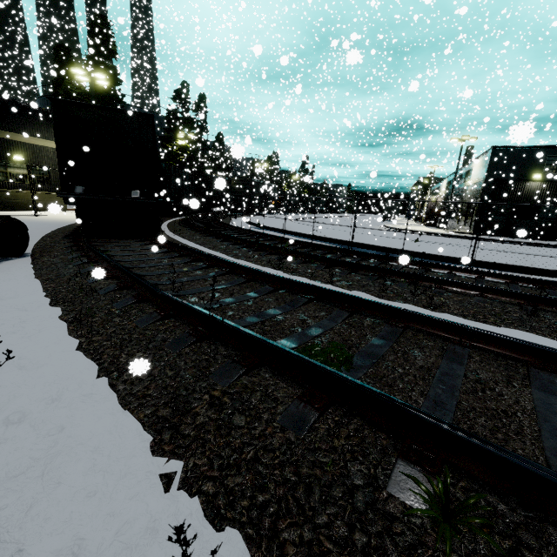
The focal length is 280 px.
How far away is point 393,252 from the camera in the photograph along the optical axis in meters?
12.4

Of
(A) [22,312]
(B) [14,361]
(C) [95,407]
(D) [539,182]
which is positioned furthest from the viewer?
(D) [539,182]

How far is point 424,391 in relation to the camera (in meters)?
2.50

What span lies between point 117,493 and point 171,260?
6.09m

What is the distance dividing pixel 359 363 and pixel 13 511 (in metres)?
2.65

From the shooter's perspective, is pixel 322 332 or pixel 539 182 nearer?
pixel 322 332

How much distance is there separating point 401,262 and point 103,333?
183 inches

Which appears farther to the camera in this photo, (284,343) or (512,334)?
(512,334)

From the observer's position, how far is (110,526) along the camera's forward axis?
1416mm

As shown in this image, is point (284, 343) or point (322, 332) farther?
point (322, 332)

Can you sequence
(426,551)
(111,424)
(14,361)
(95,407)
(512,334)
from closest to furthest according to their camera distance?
1. (426,551)
2. (111,424)
3. (95,407)
4. (14,361)
5. (512,334)

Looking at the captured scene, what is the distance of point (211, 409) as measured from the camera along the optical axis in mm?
2154

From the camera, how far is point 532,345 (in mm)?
3018

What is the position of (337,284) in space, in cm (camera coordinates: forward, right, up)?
(626, 132, -13)

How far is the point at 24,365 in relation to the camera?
2.65m

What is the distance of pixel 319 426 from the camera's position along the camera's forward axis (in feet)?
6.49

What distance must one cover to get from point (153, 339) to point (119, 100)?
1626 inches

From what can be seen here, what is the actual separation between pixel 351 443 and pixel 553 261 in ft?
48.1

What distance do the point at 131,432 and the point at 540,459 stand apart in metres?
2.79

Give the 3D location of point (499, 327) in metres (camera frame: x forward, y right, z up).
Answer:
(4.41, 3.50, -0.78)

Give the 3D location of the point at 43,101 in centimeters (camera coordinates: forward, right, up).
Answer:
(3609, -3051, 2295)

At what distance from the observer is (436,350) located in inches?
128

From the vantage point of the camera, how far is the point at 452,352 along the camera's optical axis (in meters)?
3.16
